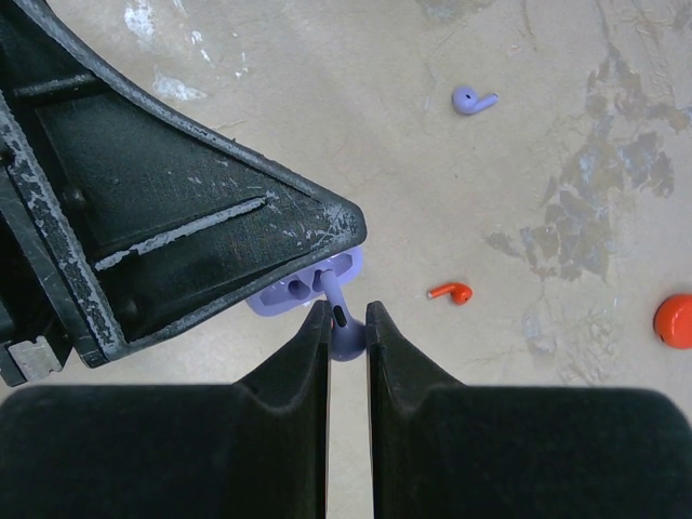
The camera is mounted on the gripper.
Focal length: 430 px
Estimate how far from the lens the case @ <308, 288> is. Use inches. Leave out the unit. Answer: 7
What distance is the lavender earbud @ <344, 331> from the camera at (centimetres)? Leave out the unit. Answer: 14
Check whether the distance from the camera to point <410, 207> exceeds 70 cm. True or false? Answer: false
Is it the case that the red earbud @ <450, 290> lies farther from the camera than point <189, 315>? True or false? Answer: true
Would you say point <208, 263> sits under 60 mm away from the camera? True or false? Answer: false
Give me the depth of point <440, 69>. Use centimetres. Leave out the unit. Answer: 28
